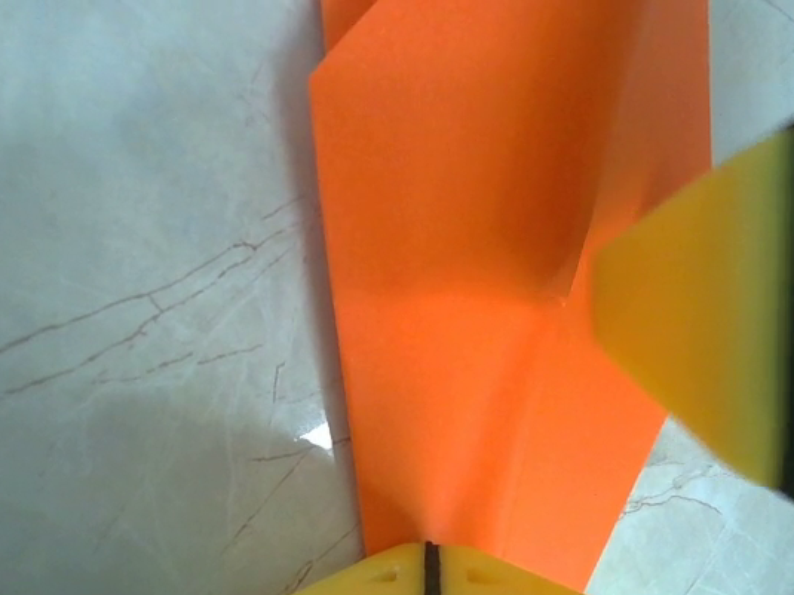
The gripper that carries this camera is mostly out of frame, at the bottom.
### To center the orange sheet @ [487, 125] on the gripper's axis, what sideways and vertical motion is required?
right by 0.008 metres; up by 0.066 metres

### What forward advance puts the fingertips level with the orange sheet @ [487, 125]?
around 0.025 metres

